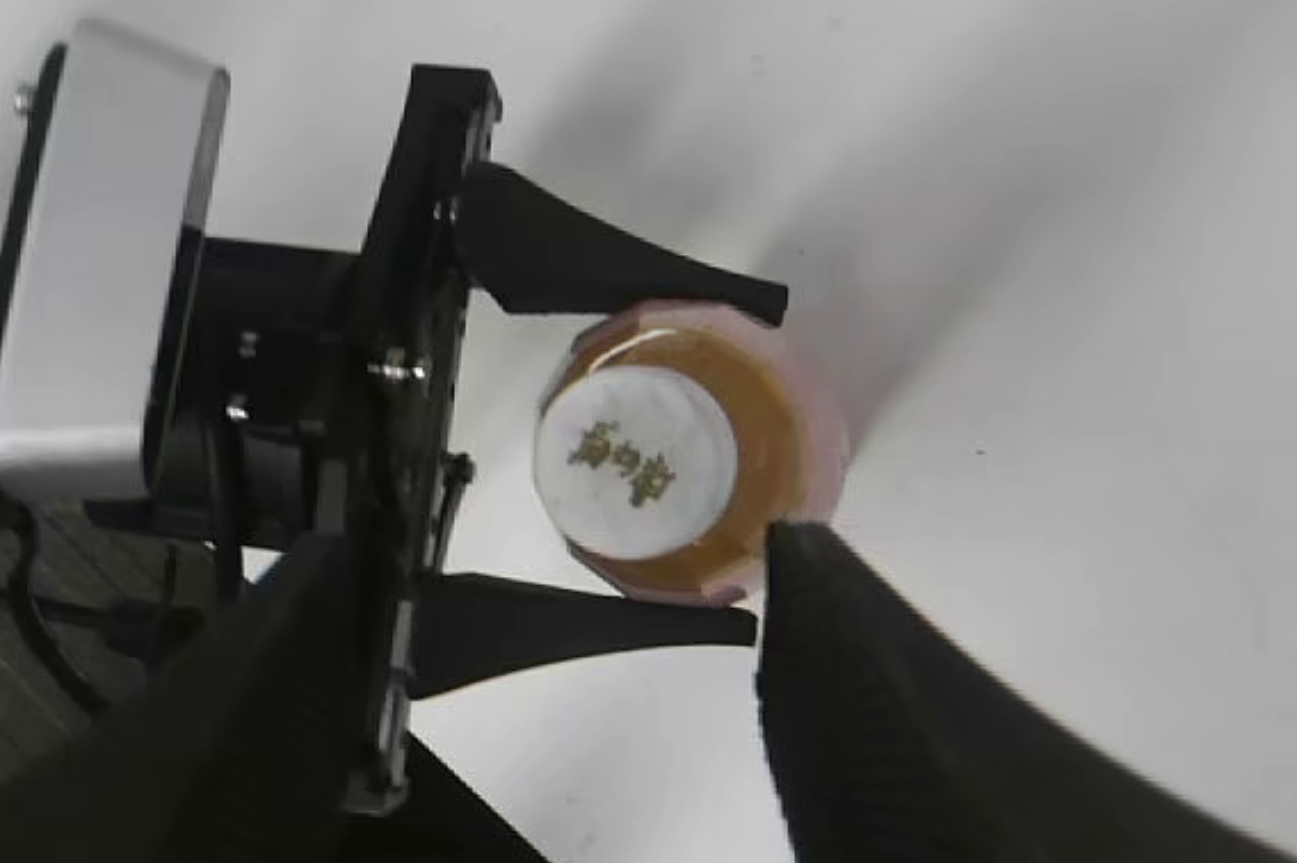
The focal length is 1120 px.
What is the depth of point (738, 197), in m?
0.388
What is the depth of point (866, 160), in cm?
37.7
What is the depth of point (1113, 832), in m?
0.068
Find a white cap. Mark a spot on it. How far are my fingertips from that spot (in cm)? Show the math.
Where the fingertips would meet: pixel (560, 612), depth ≈ 12.1 cm
White cap: pixel (635, 441), depth ≈ 16.8 cm
Forward = object depth − fingertip depth = 16.8 − 12.1 = 4.7 cm
Right of the fingertips ≈ 1.1 cm
Down from the fingertips ≈ -1.6 cm
Distance = √(forward² + right² + down²) = √(4.7² + 1.1² + (-1.6)²) = 5.1 cm
